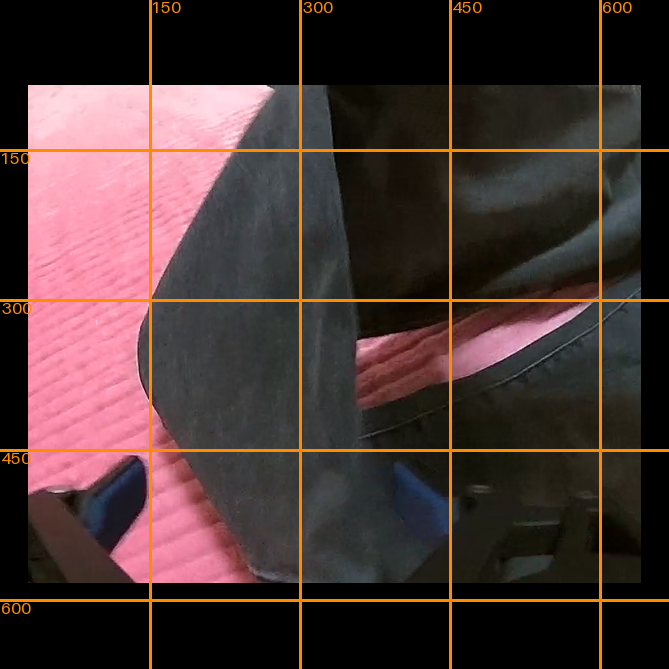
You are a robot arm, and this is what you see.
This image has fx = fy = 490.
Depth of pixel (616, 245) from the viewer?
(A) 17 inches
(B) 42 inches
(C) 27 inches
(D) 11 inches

(D) 11 inches

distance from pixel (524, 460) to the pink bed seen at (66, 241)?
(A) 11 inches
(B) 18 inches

(B) 18 inches

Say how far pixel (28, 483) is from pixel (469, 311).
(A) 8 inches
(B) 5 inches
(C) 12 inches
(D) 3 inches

(C) 12 inches

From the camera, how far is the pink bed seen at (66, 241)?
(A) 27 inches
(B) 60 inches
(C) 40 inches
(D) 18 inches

(D) 18 inches

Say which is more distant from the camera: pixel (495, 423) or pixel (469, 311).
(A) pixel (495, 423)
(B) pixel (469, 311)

(B) pixel (469, 311)

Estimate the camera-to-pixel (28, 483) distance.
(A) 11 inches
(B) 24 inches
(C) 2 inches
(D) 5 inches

(A) 11 inches

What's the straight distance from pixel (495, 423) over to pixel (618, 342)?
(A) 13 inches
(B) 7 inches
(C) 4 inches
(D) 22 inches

(C) 4 inches

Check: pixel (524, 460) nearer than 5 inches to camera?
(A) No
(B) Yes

(A) No

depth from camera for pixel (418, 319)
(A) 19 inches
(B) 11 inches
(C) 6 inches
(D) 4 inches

(B) 11 inches

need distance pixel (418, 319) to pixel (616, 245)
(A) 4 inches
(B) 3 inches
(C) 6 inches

(C) 6 inches

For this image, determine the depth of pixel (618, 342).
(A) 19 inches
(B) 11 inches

(B) 11 inches

